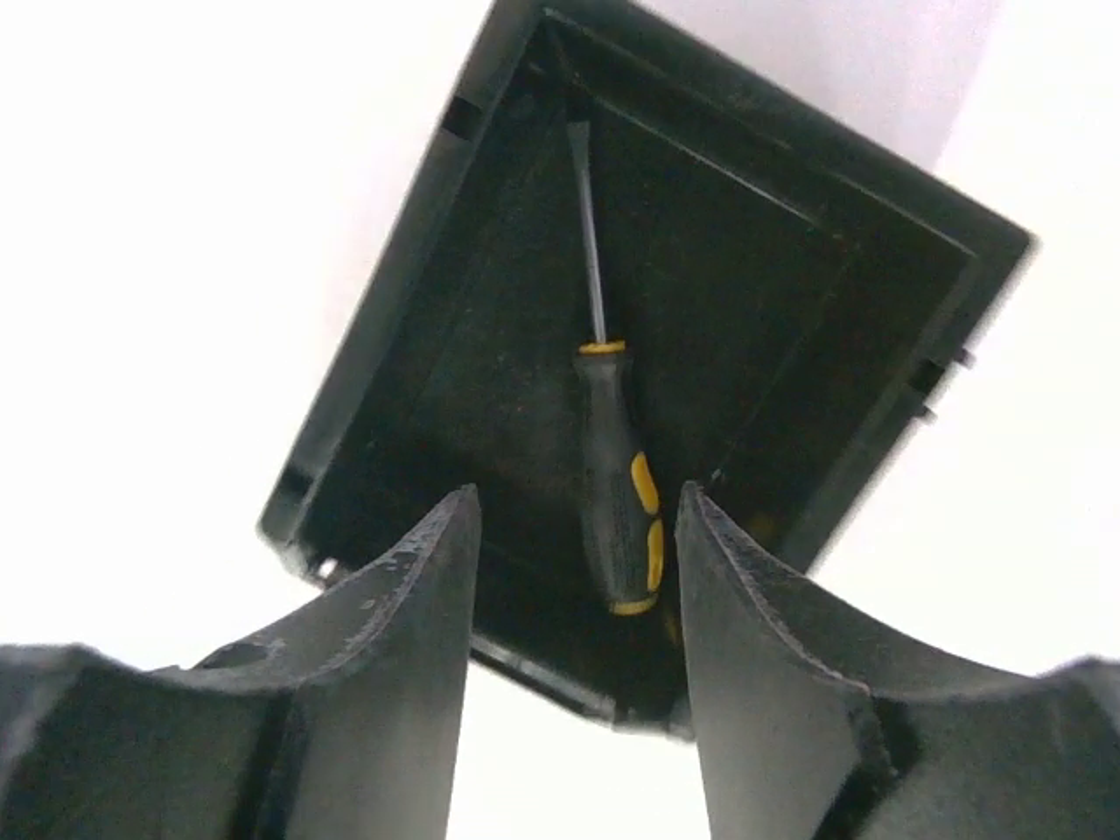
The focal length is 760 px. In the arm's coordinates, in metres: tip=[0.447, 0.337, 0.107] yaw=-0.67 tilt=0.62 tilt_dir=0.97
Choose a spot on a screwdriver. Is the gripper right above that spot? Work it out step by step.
Screwdriver: pixel (620, 494)
Spot straight below the gripper: (594, 404)
Error right in the image ≈ 0.008 m
Error up in the image ≈ -0.027 m
Image right, in the arm's axes = (cos(yaw), sin(yaw)) = (cos(-0.67), sin(-0.67)) = (0.784, -0.621)
Image up, in the arm's axes = (-sin(yaw), cos(yaw)) = (0.621, 0.784)
Move = error right × image right + error up × image up = 0.008 × (0.784, -0.621) + (-0.027) × (0.621, 0.784) = (-0.010, -0.026) m
New position = tip + move = (0.447, 0.337) + (-0.010, -0.026) = (0.437, 0.311) m
Distance to move = √((-0.010)² + (-0.026)²) = 0.028 m
Lined up (within 0.02 m)? 0.028 ≥ 0.02, so no
